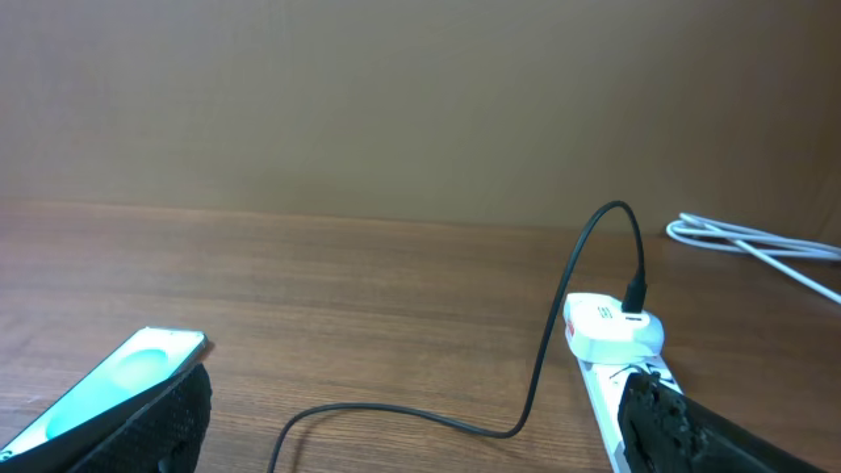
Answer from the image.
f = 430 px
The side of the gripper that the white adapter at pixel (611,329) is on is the right.
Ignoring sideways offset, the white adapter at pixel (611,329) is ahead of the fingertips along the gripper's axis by 0.20 meters.
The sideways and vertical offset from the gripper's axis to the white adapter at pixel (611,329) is 0.15 meters right and 0.13 meters down.
